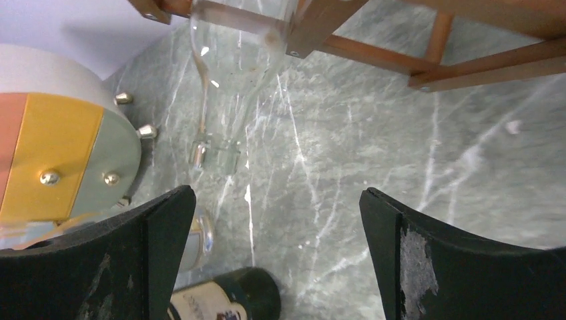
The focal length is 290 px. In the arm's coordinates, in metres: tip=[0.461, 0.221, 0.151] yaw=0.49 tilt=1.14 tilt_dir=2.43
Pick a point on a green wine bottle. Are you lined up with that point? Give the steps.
Green wine bottle: pixel (238, 296)
Going straight down, the gripper lands at: (376, 197)
Offset right in the picture ≈ -0.115 m
Offset up in the picture ≈ -0.093 m
Picture right, in the arm's axes = (cos(yaw), sin(yaw)) = (cos(0.49), sin(0.49)) = (0.882, 0.471)
Picture up, in the arm's axes = (-sin(yaw), cos(yaw)) = (-0.471, 0.882)
Move = offset right × picture right + offset up × picture up = -0.115 × (0.882, 0.471) + (-0.093) × (-0.471, 0.882) = (-0.058, -0.136) m
Goal = tip + move = (0.461, 0.221) + (-0.058, -0.136) = (0.403, 0.085) m
Length of the move = √((-0.058)² + (-0.136)²) = 0.148 m
Lined up (within 0.02 m)? 0.148 ≥ 0.02, so no
